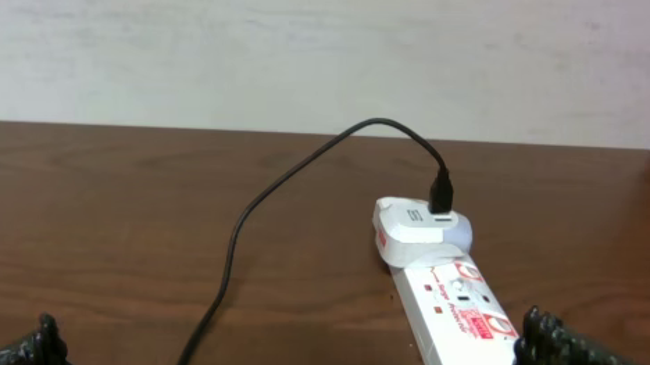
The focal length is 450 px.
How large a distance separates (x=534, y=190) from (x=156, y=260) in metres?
0.414

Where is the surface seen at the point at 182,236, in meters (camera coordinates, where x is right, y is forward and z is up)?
(-0.127, 0.389, -0.048)

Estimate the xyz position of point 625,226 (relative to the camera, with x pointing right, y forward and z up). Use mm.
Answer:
(301, 478, -46)

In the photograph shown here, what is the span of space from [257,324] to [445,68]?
0.431 metres

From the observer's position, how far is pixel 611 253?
432 mm

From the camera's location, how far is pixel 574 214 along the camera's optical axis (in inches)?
19.34

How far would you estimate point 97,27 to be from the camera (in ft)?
1.718

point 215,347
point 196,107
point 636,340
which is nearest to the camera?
point 215,347

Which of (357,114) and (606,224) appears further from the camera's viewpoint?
(357,114)

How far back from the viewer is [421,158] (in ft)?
1.896

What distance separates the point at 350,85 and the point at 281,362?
1.318 feet

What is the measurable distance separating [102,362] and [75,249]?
5.10 inches

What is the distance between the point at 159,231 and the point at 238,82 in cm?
25.6

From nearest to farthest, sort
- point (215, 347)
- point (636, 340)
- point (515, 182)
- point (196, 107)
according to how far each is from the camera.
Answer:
point (215, 347) < point (636, 340) < point (515, 182) < point (196, 107)

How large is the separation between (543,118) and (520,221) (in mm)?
247

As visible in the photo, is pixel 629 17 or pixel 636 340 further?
pixel 629 17

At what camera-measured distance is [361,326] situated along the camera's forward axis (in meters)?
0.319

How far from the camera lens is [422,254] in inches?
13.68

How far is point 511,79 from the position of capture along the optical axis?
0.619 m

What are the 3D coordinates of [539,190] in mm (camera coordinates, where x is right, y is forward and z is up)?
(240, 530, -10)

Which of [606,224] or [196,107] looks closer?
[606,224]

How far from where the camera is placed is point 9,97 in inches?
21.52

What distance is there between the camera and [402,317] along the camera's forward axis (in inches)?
13.04
